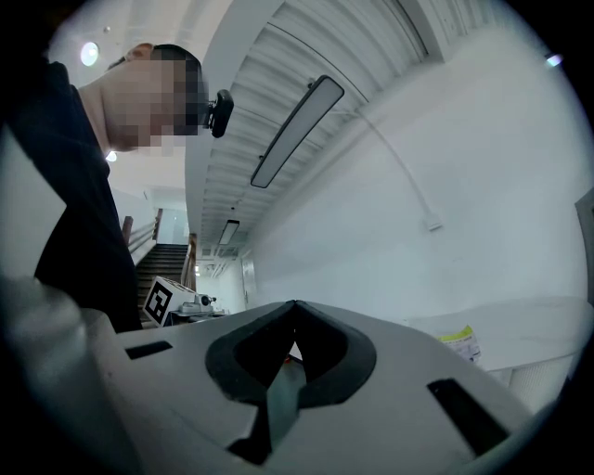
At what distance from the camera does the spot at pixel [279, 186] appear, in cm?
I'd say 207.8 cm.

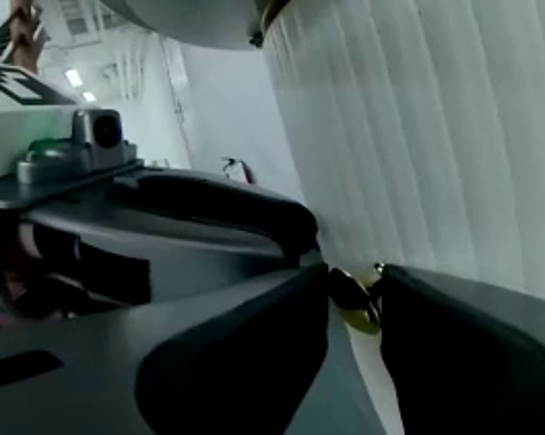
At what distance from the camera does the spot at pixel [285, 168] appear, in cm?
I'd say 141.2 cm.

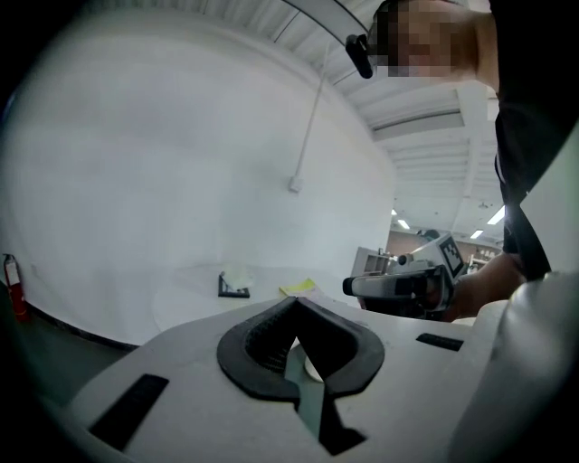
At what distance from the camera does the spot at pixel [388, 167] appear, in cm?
I'd say 183.2 cm.

